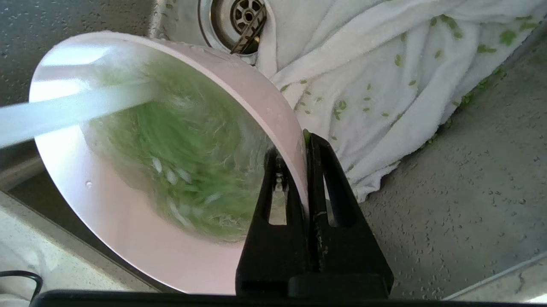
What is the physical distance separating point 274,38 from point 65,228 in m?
0.35

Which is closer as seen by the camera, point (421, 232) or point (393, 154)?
point (421, 232)

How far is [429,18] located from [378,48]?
0.06m

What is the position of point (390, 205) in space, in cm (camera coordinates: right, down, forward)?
(13.9, 6.1, 32.8)

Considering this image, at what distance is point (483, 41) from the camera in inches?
11.16

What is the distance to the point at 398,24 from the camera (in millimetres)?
292

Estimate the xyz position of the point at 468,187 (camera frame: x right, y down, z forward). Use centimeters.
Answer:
(17.8, 3.0, 25.0)

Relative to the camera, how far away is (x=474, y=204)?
0.768 ft

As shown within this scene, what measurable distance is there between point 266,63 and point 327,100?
0.10 meters

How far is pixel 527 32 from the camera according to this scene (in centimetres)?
26.6

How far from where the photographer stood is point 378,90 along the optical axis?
1.097 feet

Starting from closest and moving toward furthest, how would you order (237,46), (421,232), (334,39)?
(421,232) < (334,39) < (237,46)

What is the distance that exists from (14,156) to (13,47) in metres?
0.14

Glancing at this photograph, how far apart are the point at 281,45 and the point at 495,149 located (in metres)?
0.26

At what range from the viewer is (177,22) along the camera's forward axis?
40.1cm

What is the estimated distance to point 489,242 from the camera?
0.21m

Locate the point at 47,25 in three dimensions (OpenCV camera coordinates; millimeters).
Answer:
(-224, -128, 268)

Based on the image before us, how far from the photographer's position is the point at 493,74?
299mm

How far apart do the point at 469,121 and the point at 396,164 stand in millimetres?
93

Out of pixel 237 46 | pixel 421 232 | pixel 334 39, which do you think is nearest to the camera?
pixel 421 232

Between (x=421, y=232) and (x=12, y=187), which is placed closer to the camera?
(x=421, y=232)

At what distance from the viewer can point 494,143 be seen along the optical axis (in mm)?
254
